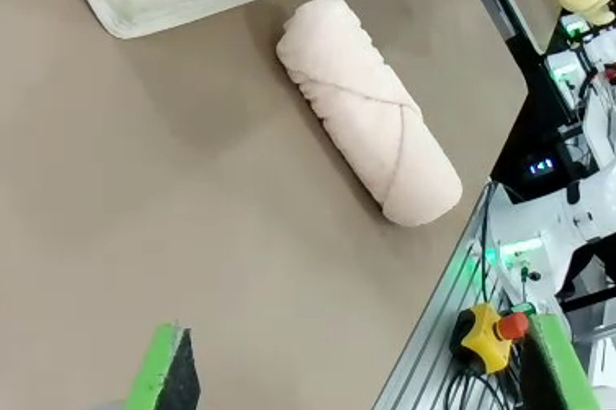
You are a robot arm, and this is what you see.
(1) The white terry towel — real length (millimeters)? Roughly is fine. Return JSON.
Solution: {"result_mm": 212}
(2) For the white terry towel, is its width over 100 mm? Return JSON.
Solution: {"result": false}
